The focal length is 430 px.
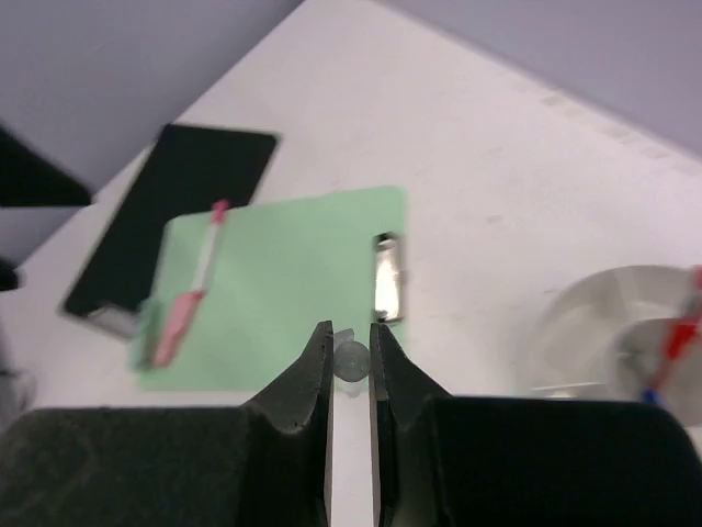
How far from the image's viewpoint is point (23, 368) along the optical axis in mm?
509

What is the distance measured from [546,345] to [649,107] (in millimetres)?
245

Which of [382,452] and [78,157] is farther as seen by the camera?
[78,157]

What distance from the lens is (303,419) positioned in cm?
6.9

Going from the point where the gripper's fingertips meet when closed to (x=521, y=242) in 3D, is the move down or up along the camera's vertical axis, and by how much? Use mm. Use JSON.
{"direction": "up", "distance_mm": 47}

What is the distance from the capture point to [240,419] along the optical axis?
0.039 metres

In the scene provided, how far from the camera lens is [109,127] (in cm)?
62.4

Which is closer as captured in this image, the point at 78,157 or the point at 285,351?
the point at 285,351

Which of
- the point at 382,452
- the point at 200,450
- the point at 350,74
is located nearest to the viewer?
the point at 200,450

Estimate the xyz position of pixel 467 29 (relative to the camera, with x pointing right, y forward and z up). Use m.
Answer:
(0.134, 0.515, 0.285)

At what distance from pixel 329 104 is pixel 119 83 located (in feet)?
1.009

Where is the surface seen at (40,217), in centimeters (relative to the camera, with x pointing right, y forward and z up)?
(-44.7, 60.2, 6.9)

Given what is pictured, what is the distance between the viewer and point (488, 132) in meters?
0.477

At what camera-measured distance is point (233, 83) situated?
618mm

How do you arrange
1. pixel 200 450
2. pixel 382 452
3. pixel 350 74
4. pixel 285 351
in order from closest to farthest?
pixel 200 450 → pixel 382 452 → pixel 285 351 → pixel 350 74

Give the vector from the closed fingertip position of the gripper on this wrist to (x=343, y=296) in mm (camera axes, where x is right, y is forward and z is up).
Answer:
(-11, 291, -8)

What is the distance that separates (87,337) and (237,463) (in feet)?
1.837

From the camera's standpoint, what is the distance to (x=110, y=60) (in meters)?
0.579

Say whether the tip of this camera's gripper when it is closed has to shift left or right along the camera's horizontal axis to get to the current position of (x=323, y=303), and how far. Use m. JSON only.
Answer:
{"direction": "left", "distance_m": 0.032}

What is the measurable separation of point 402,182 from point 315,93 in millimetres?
193

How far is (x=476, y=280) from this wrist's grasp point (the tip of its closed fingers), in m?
0.291

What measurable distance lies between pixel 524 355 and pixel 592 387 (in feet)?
0.187

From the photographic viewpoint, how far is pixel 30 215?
60.0 cm

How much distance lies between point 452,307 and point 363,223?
13.4 cm

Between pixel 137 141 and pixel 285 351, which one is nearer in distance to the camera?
pixel 285 351

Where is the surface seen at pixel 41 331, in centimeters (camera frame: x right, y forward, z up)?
(-38.8, 52.5, -7.9)

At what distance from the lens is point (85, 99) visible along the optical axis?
1.912 ft
